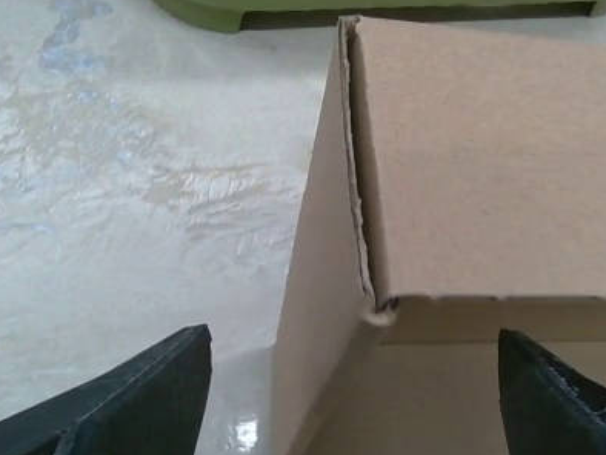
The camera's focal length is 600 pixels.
Which object, the point at x=496, y=414 or the point at x=599, y=292, has more distance to the camera?
A. the point at x=496, y=414
B. the point at x=599, y=292
A. the point at x=496, y=414
The point at x=382, y=355: more than 60 centimeters from the lens or not?
A. Yes
B. No
B. No
Tell me the distance between the camera and the point at x=206, y=245.
A. 28 centimeters
B. 116 centimeters
C. 233 centimeters
D. 57 centimeters
A. 28 centimeters
Compute the depth of the point at x=16, y=251 in camera coordinates.
A. 99 centimeters
B. 14 centimeters
C. 27 centimeters
D. 52 centimeters
C. 27 centimeters
What's the camera's distance to the point at x=102, y=285?
A. 58 centimeters
B. 27 centimeters
B. 27 centimeters
From the camera's point of view, is the point at x=103, y=43 more than 20 centimeters away?
A. No
B. Yes
B. Yes
how far away is the point at x=16, y=251 from the point at x=496, y=414
A. 22 centimeters
B. 38 centimeters
C. 66 centimeters
D. 114 centimeters
A. 22 centimeters
